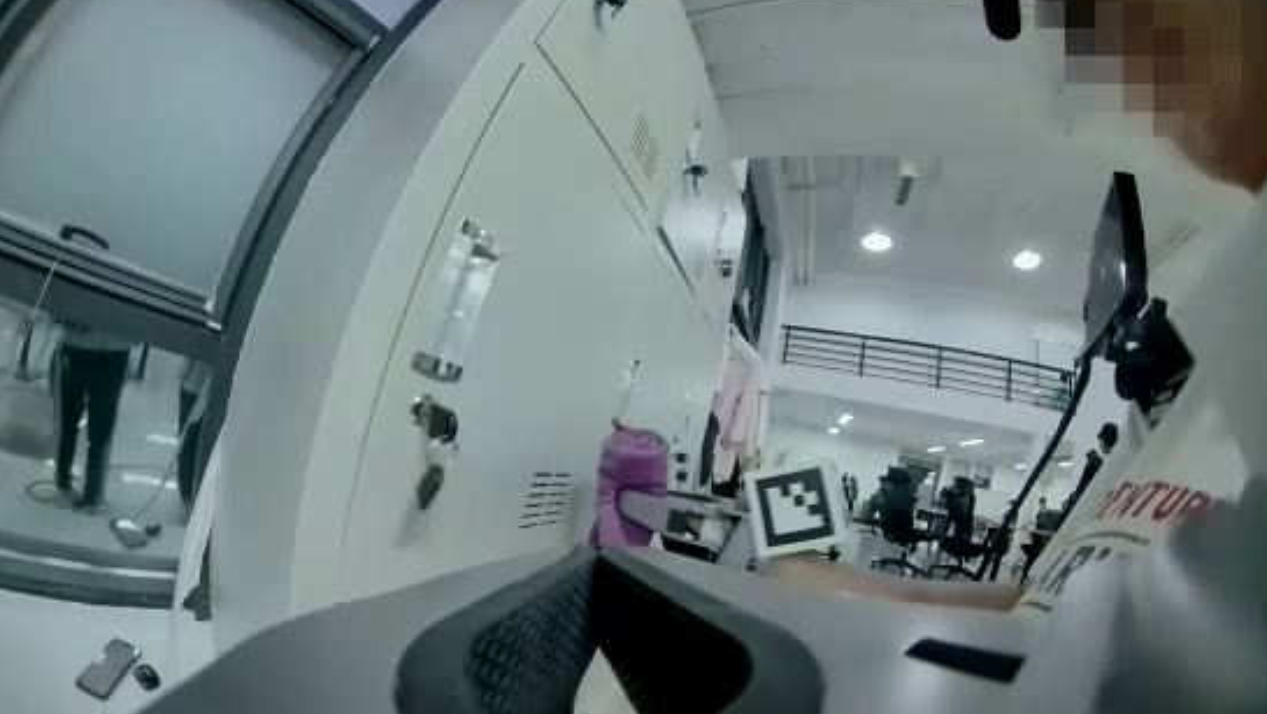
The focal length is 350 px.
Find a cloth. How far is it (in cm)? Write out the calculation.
Pixel: (635, 454)
Endpoints: (599, 484), (666, 491)
Size in the image = √((666 - 599)² + (491 - 484)²) = 67 px
Actual size ≈ 6.3 cm
Depth = focal length × actual size / size in the image = 350 × 6.3 / 67 = 32.9 cm
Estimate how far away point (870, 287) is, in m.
5.668
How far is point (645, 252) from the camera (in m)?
0.459
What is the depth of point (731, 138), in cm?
157.7
